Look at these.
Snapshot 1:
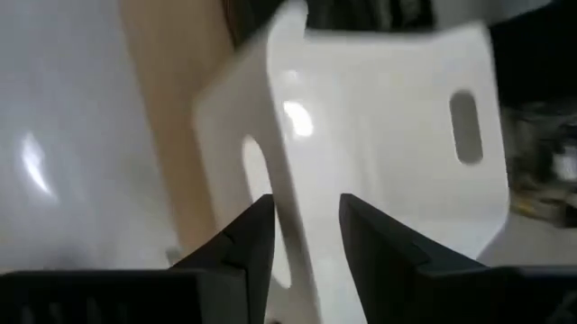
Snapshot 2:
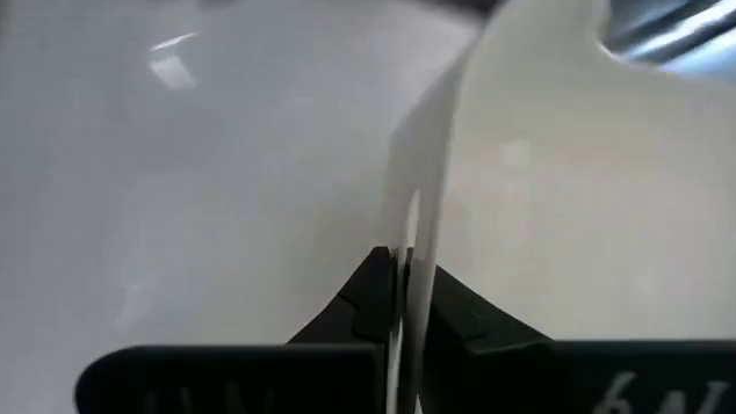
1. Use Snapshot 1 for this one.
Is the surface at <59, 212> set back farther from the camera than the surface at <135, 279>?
yes
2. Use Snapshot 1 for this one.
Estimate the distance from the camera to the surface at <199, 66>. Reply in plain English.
The depth is 0.197 metres.
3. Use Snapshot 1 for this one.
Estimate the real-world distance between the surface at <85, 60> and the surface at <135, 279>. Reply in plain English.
Looks like 0.341 metres.
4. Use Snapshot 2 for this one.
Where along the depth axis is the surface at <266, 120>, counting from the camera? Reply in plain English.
Around 0.448 metres.
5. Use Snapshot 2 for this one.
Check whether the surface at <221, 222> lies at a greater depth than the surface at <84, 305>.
yes
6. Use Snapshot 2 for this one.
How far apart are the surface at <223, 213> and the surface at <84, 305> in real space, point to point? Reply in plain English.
Approximately 0.144 metres.
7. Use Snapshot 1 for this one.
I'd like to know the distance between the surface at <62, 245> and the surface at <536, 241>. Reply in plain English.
Roughly 3.256 metres in a straight line.
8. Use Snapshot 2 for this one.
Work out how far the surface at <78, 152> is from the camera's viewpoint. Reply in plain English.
0.354 metres or so.
